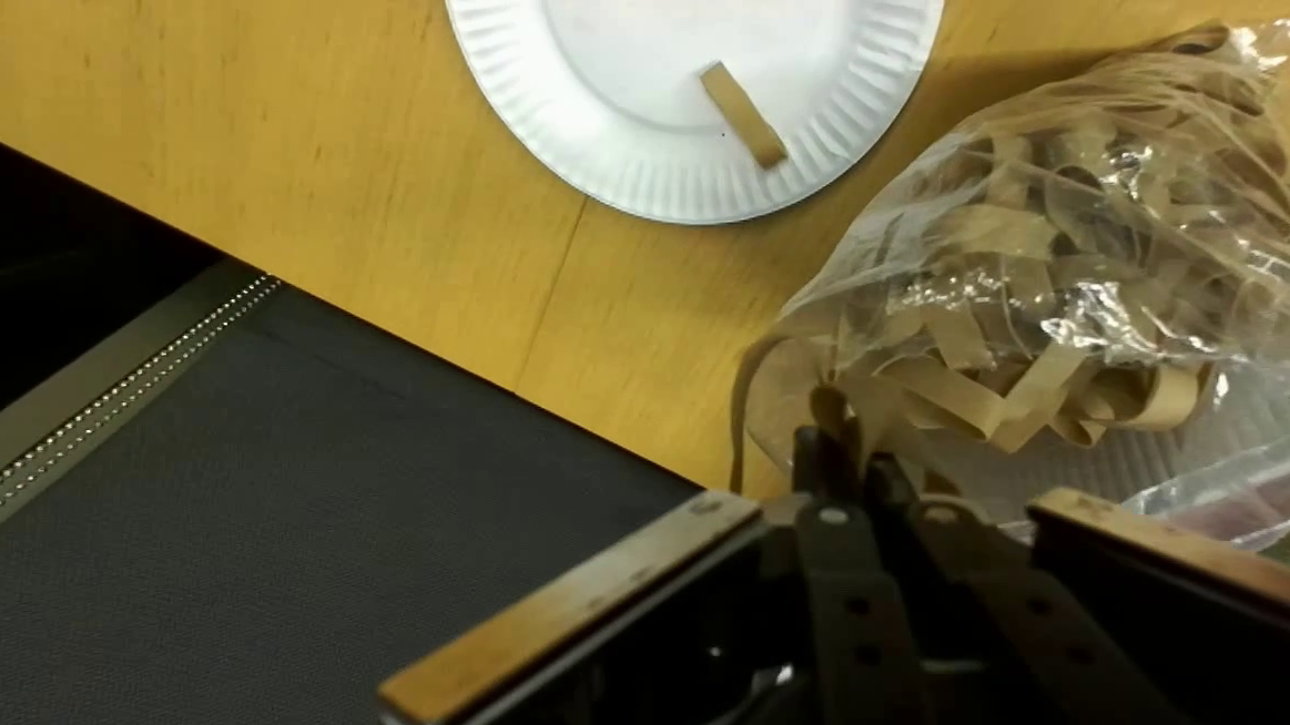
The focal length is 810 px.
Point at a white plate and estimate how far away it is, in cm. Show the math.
Pixel: (586, 64)
Edges: (497, 111), (899, 111)
Apparent span = 899 - 497 = 402 px
Physical span ≈ 19.9 cm
Distance from the camera = focal length * physical span / apparent span = 810 * 19.9 / 402 = 40.1 cm
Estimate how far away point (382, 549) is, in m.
0.50
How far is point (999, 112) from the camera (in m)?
0.28
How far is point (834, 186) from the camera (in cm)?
41.1
